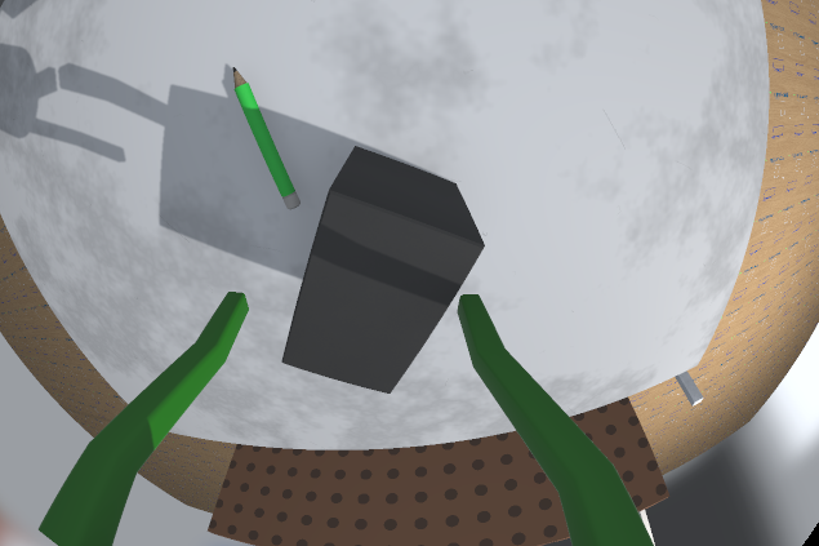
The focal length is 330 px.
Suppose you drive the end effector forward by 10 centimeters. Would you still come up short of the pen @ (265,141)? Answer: no
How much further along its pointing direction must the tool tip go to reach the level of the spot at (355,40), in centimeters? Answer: 7.7 centimeters
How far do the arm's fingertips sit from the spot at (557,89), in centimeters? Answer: 15.4 centimeters
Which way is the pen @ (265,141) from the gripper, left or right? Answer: left
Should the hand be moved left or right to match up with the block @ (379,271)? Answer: right
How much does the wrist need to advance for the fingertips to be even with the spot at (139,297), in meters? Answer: 0.091 meters
